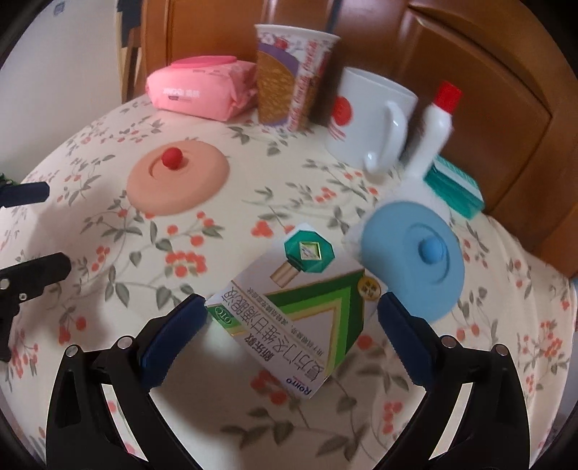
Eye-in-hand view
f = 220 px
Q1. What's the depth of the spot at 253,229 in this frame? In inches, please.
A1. 6.0in.

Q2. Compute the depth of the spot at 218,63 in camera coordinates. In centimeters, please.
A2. 20.1cm.

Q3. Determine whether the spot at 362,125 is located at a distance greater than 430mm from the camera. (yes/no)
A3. No.

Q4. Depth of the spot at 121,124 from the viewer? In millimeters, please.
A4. 234mm.

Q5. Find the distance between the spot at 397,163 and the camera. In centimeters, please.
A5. 23.9cm.

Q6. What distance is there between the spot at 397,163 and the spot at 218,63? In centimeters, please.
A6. 25.4cm.

